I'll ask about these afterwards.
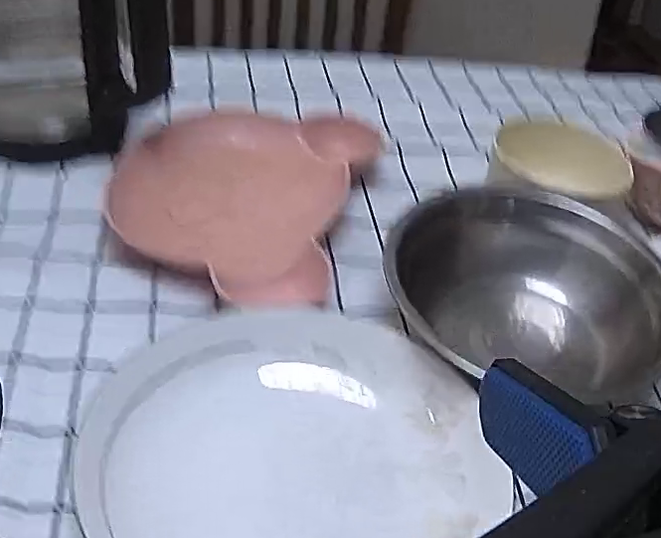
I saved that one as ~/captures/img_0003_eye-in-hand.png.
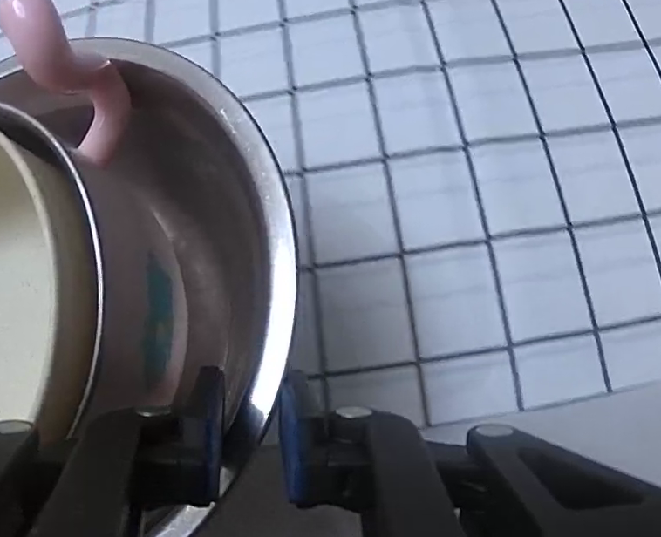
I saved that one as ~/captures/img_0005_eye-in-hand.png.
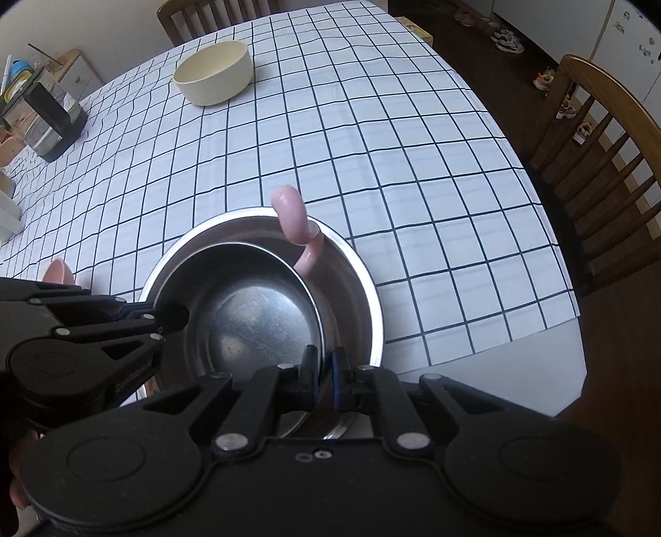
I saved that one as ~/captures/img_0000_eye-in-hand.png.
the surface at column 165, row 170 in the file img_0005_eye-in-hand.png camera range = 18.0 centimeters
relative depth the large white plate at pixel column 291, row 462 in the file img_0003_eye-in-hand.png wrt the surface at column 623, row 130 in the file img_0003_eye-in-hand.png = -34.9 centimeters
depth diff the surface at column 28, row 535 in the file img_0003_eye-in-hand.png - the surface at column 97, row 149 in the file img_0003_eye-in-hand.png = -24.3 centimeters
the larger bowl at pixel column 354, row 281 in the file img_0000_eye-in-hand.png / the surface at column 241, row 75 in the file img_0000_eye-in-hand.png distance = 34.0 centimeters
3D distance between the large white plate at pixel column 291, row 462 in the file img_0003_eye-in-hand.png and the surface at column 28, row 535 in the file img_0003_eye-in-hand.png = 13.8 centimeters
